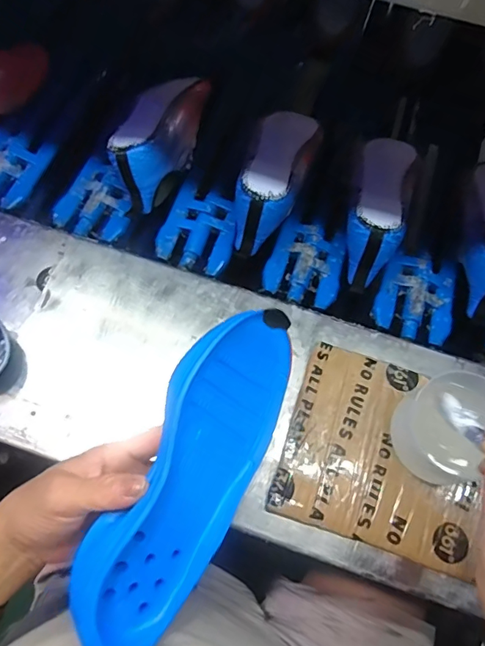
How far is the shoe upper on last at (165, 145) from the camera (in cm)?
59.5
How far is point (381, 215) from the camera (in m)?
0.532
